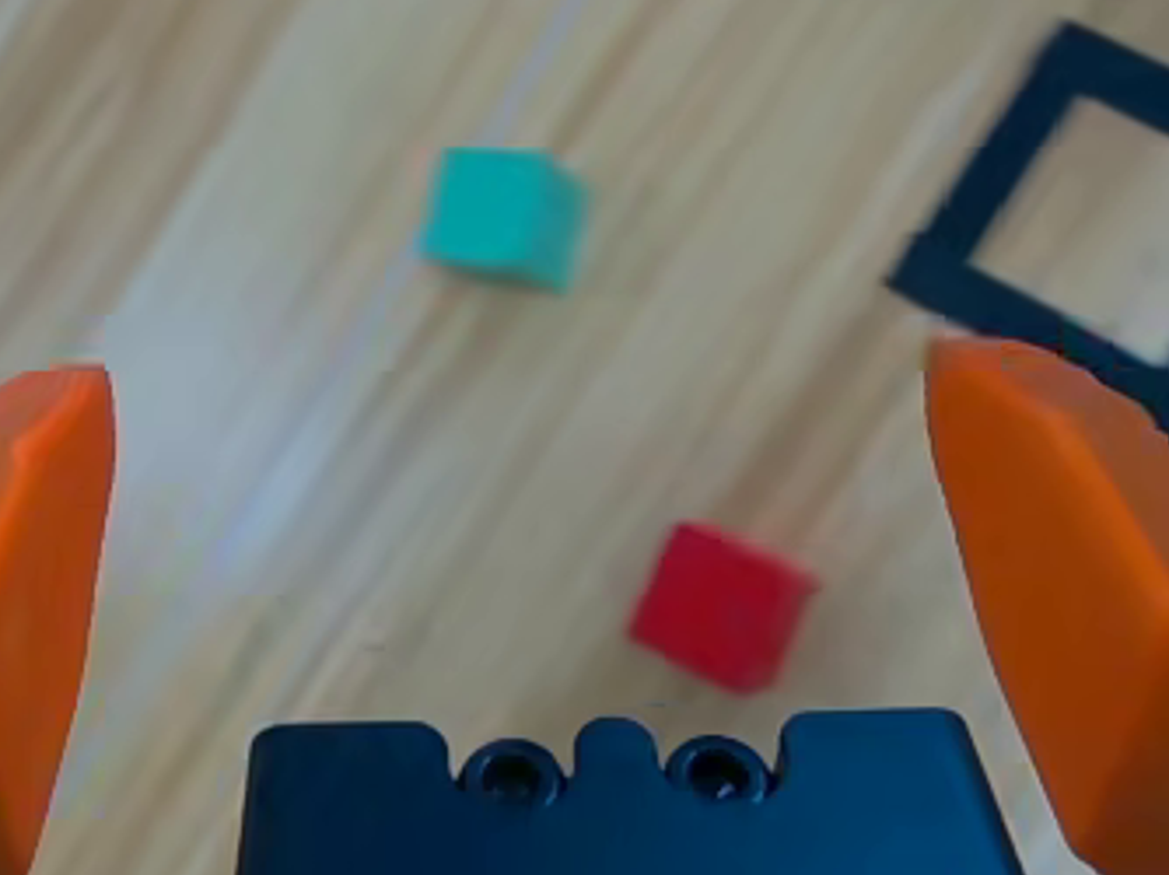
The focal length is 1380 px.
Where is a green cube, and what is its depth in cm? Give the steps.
Location: (505, 208)
Edge pixels: (430, 197), (578, 227)
Apparent size = √((578 - 430)² + (227 - 197)²) = 151 px
Actual size ≈ 5.3 cm
Distance = focal length × actual size / apparent size = 1380 × 5.3 / 151 = 48.4 cm
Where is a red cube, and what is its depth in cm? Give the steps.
Location: (726, 603)
Edge pixels: (693, 669), (749, 548)
Apparent size = √((749 - 693)² + (669 - 548)²) = 133 px
Actual size ≈ 4.0 cm
Distance = focal length × actual size / apparent size = 1380 × 4.0 / 133 = 41.5 cm
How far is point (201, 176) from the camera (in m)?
0.572
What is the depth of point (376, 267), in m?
0.529
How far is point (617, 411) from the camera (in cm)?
47.6
